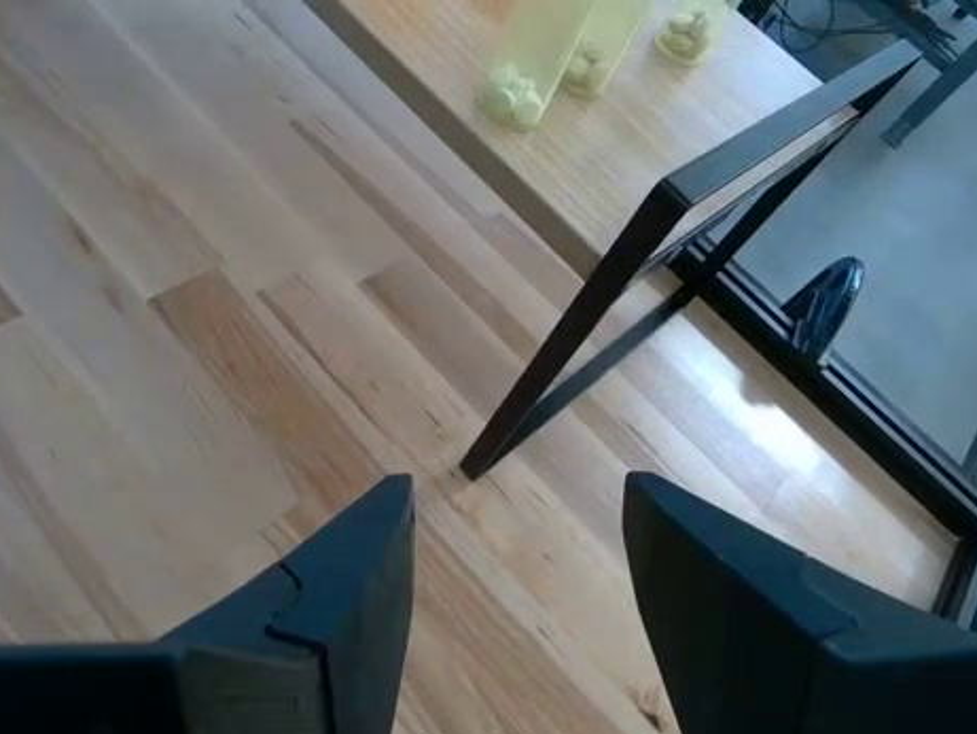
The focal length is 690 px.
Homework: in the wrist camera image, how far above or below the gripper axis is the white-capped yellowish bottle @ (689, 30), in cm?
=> Moving 9.3 centimeters up aligns it.
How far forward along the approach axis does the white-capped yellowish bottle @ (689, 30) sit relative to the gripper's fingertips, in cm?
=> 20.8 centimeters or so.
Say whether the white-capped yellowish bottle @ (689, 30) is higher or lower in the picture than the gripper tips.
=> The white-capped yellowish bottle @ (689, 30) is higher in the picture.
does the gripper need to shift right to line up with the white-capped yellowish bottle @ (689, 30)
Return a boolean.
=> True
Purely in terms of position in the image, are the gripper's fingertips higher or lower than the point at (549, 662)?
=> In the image, the gripper's fingertips appear higher than the point at (549, 662).
